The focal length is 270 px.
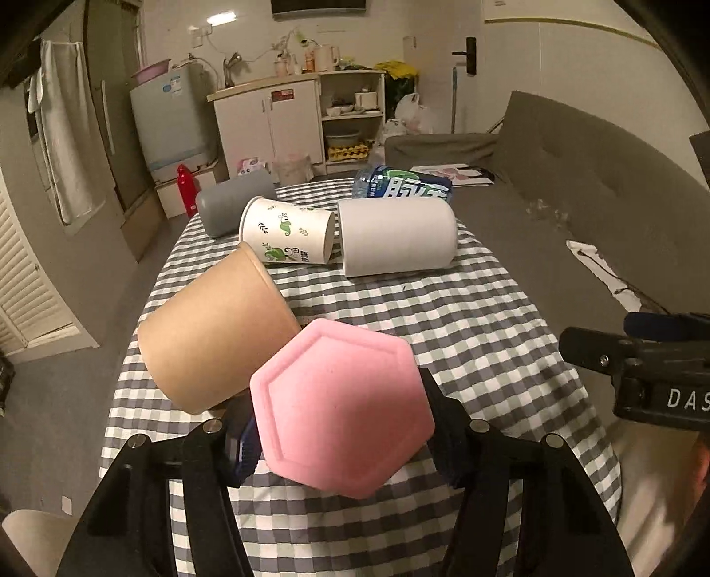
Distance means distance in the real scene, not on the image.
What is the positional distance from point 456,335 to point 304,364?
150 mm

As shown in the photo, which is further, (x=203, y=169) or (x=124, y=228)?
(x=203, y=169)

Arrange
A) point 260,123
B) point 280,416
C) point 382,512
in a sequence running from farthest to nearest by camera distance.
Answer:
point 260,123 → point 382,512 → point 280,416

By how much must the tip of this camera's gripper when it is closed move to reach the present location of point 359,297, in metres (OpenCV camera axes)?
(0.013, -0.041, 0.105)

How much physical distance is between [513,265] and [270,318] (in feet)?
2.11

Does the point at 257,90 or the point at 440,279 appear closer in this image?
the point at 440,279

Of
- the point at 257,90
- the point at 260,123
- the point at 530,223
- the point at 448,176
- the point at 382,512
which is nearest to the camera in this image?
the point at 382,512

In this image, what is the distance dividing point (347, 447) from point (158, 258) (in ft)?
5.32

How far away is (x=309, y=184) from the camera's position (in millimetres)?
439

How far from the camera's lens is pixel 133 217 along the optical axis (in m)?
1.25

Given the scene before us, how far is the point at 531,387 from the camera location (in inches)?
6.14

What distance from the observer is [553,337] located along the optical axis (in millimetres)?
183

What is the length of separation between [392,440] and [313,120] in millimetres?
1987

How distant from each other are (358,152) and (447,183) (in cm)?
187.1

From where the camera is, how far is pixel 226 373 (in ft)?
0.43

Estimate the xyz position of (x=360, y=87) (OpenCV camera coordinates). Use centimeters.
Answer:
(11.8, -166.0, 160.6)

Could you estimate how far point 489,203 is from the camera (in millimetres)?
800

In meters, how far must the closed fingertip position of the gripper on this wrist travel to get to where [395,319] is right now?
0.10

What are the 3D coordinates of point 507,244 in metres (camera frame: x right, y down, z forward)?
(0.441, -0.160, 0.634)

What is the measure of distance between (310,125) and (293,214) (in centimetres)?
177.4

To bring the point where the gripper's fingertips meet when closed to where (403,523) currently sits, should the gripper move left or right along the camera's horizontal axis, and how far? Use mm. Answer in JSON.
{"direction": "right", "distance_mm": 32}

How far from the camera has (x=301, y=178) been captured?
5.172ft

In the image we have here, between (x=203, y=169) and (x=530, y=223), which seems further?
(x=203, y=169)

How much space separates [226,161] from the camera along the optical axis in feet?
5.32

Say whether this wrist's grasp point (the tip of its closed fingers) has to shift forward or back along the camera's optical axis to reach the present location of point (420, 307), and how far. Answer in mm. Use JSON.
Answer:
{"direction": "forward", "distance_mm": 91}

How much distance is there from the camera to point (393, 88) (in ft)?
5.09

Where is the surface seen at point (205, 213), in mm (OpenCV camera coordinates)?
(-173, -113, 296)
